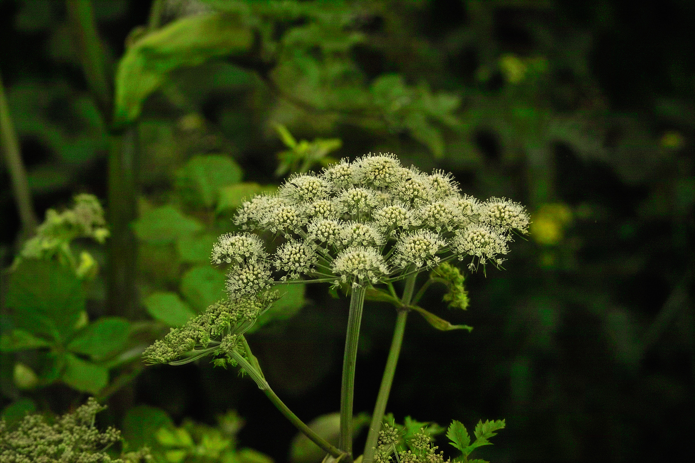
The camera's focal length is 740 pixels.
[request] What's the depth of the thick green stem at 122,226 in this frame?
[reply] 17.0 inches
